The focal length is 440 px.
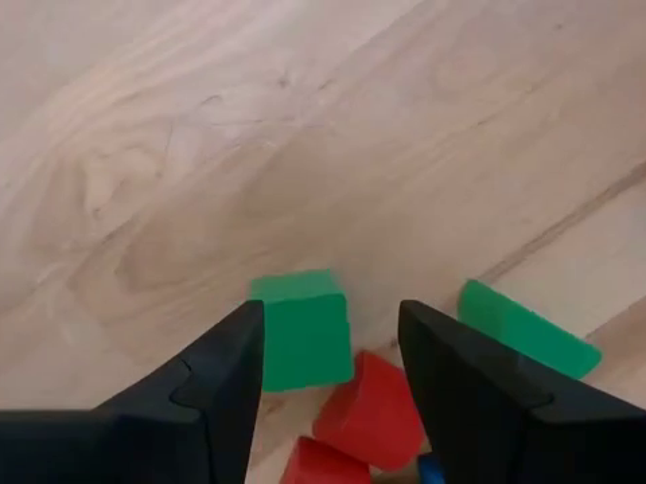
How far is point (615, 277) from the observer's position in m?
0.182

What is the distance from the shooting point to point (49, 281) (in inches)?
5.64

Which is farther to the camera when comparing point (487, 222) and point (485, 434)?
point (487, 222)

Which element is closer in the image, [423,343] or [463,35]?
[423,343]

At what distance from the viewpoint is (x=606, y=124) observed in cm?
16.9

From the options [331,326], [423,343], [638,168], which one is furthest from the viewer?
[638,168]

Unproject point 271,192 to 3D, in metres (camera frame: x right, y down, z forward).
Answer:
(-0.018, -0.017, 0.151)

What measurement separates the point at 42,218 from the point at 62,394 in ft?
0.214

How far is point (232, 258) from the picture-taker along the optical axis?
153 mm

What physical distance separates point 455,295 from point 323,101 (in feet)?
0.287

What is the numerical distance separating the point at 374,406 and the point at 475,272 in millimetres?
63

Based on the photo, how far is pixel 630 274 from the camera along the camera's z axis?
183mm

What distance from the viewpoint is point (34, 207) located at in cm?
13.8

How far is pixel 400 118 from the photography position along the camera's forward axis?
155mm

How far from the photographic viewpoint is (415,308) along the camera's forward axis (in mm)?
99

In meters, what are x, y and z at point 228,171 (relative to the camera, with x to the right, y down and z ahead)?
(-0.033, -0.024, 0.148)

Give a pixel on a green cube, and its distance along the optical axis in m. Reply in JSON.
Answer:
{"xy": [300, 327], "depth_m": 0.130}

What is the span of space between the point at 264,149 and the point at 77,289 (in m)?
0.082
